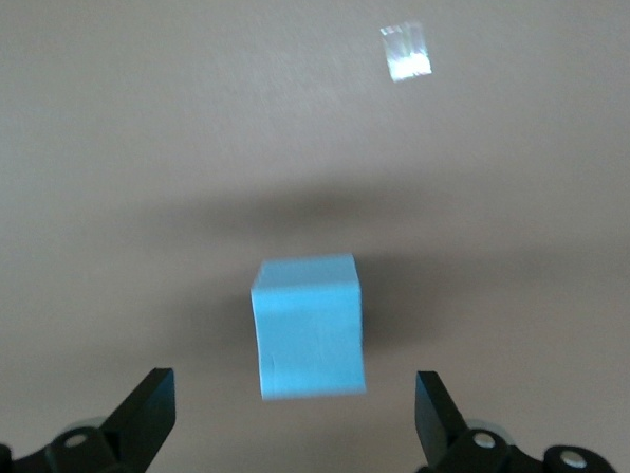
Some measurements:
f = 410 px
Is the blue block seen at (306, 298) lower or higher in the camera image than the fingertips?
Higher
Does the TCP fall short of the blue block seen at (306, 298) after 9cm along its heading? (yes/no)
No
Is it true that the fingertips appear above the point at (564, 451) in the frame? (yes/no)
Yes
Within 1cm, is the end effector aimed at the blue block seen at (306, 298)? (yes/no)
No
